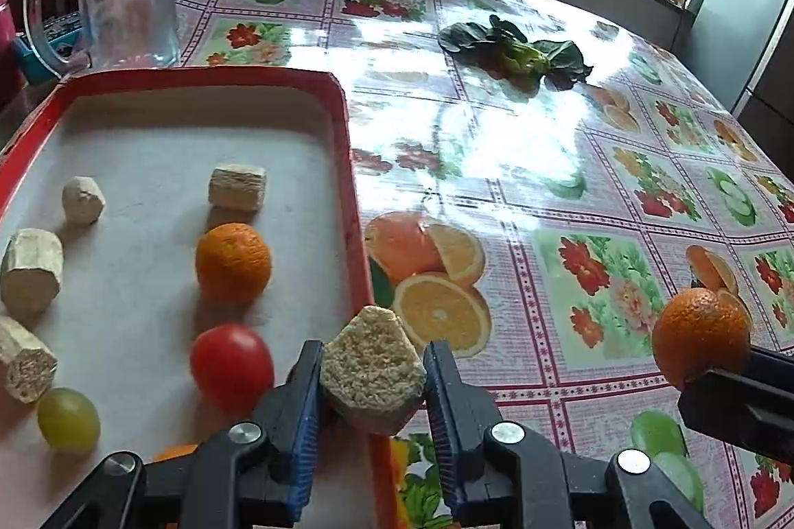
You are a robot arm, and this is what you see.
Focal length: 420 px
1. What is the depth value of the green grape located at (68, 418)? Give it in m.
Seen from the camera, the green grape located at (68, 418) lies at a depth of 0.110 meters.
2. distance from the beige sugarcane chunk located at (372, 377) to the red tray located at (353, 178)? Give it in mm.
Measured point to point, the beige sugarcane chunk located at (372, 377) and the red tray located at (353, 178) are 120 millimeters apart.
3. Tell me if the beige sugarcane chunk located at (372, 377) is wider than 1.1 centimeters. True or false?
true
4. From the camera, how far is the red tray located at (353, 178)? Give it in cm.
The camera is separated from the red tray located at (353, 178) by 20.3 centimeters.
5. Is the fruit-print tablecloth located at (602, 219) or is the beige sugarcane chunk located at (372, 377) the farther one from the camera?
Of the fruit-print tablecloth located at (602, 219) and the beige sugarcane chunk located at (372, 377), the one sitting further away is the fruit-print tablecloth.
